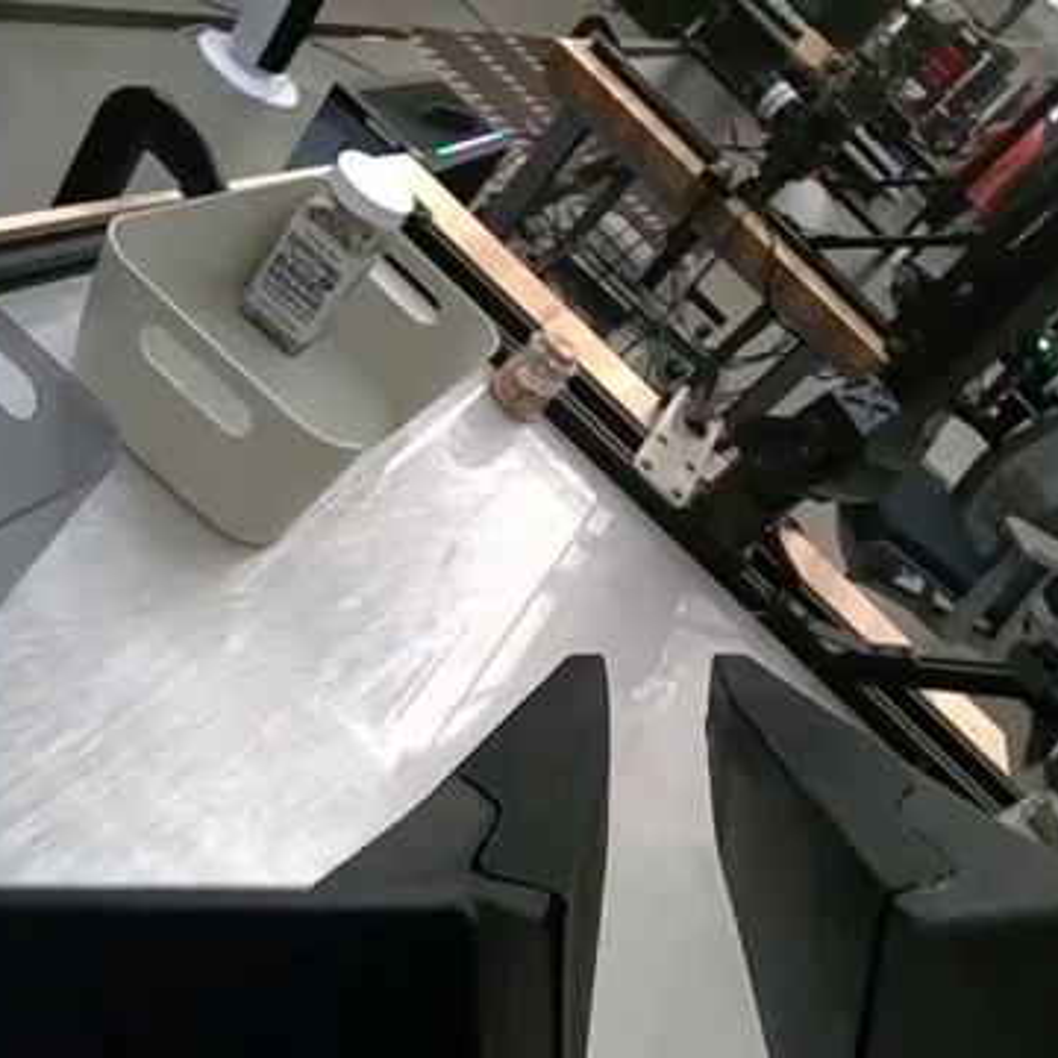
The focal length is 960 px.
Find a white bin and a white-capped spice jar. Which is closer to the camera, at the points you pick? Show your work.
White bin: pixel (257, 427), depth: about 39.3 cm
White-capped spice jar: pixel (348, 218), depth: about 49.3 cm
Depths: 39.3 < 49.3
Closer: white bin
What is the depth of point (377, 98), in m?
1.736
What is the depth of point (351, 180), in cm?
48.6
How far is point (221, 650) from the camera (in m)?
0.388
